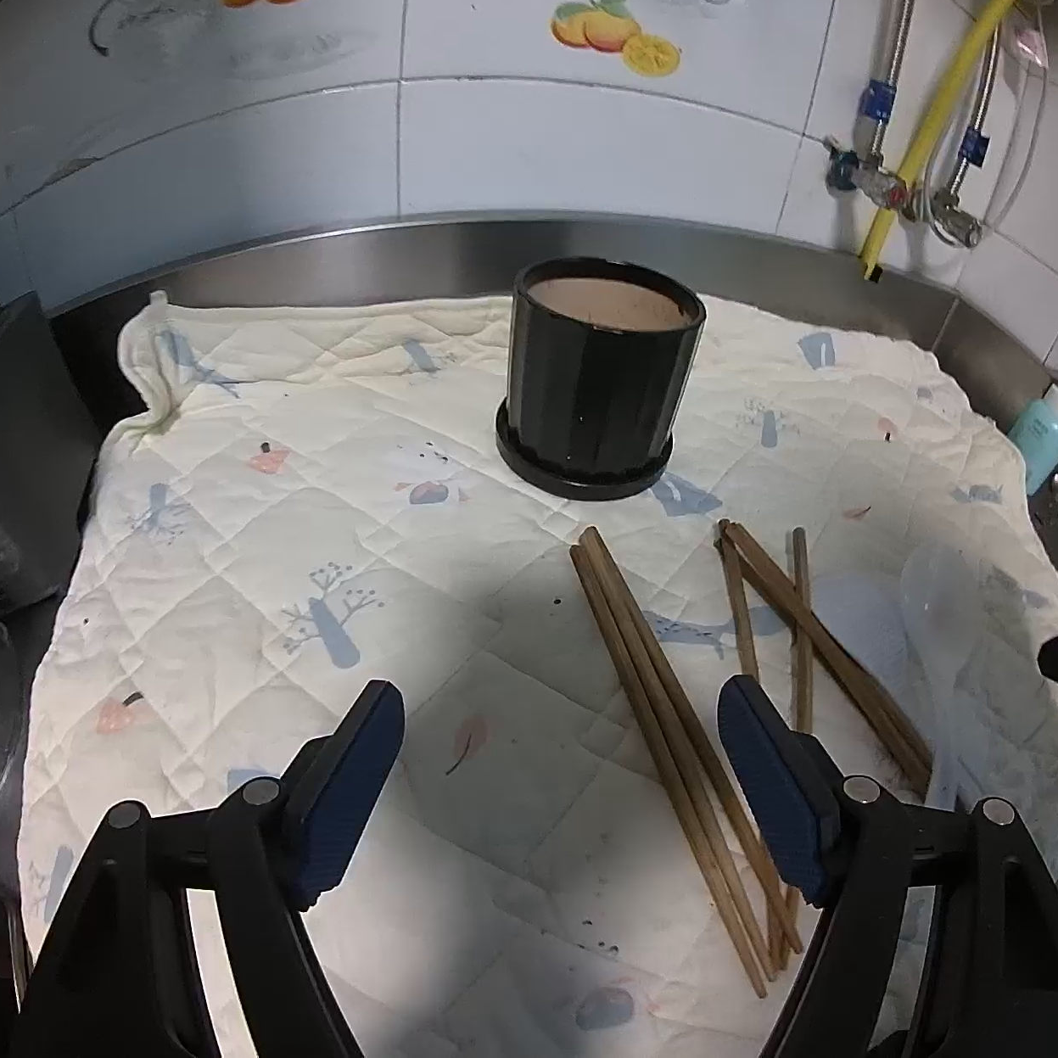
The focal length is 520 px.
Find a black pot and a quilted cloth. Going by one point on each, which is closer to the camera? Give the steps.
Black pot: pixel (602, 336), depth ≈ 22.6 cm
Quilted cloth: pixel (310, 519), depth ≈ 27.2 cm
Comparison: 22.6 < 27.2
Closer to the camera: black pot
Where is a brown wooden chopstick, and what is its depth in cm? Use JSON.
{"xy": [631, 673], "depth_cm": 23.3}
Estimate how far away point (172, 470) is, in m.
0.28
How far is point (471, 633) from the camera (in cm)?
24.1
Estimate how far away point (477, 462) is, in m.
0.31
